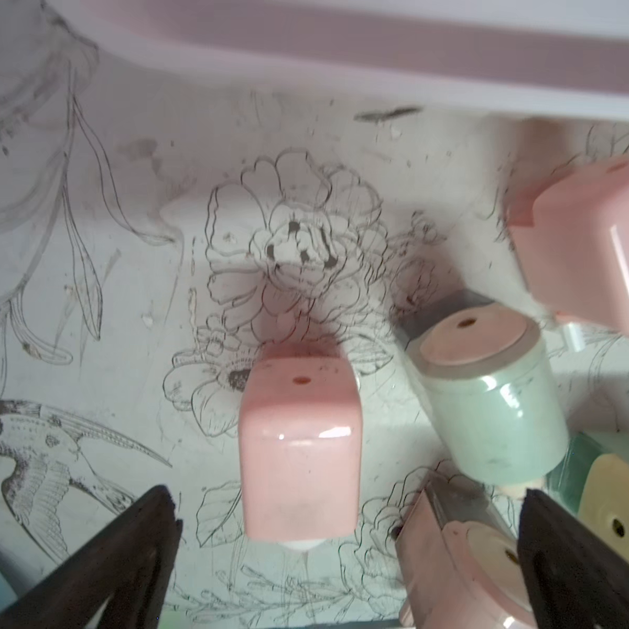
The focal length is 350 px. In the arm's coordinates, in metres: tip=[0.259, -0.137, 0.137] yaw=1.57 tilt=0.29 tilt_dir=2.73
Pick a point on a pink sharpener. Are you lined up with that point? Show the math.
Pink sharpener: pixel (300, 453)
Spot straight below the gripper: (332, 407)
Gap right in the image ~ -0.014 m
Gap up in the image ~ -0.017 m
Image right, in the arm's axes = (cos(yaw), sin(yaw)) = (cos(1.57), sin(1.57)) = (0.001, 1.000)
Image up, in the arm's axes = (-sin(yaw), cos(yaw)) = (-1.000, 0.001)
Move = gap right * image right + gap up * image up = -0.014 * (0.001, 1.000) + (-0.017) * (-1.000, 0.001) = (0.017, -0.014) m
Target = tip + move = (0.259, -0.137) + (0.017, -0.014) = (0.276, -0.151) m
Distance to move = sqrt(0.017**2 + (-0.014)**2) = 0.022 m
Lined up (within 0.02 m)? 0.022 >= 0.02, so no
